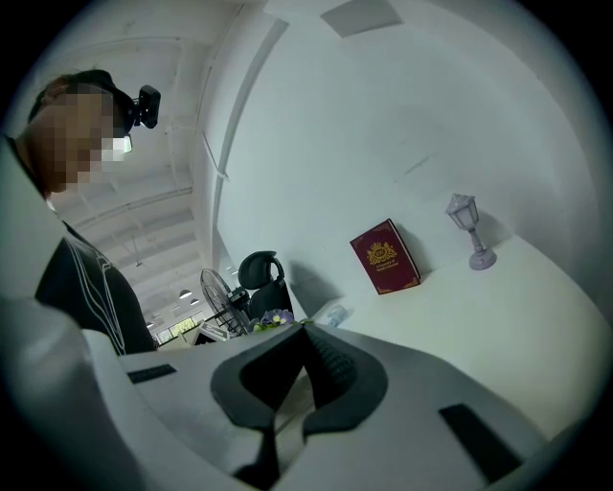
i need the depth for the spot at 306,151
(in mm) 546 mm
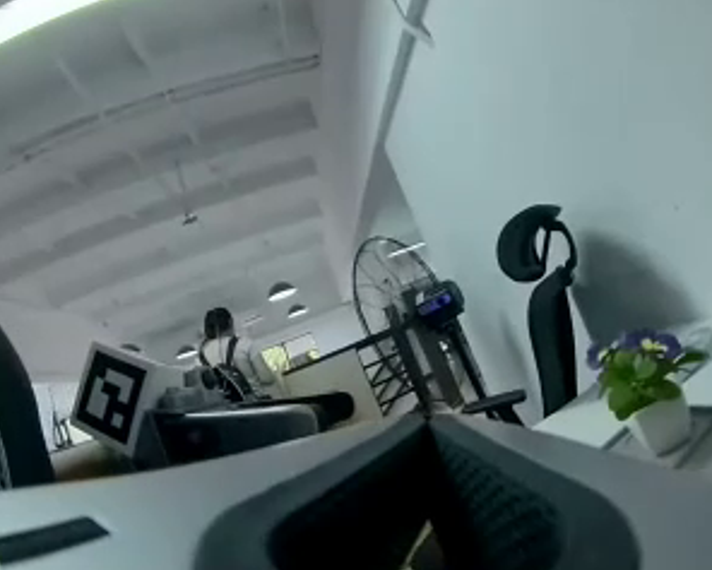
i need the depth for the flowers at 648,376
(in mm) 293 mm
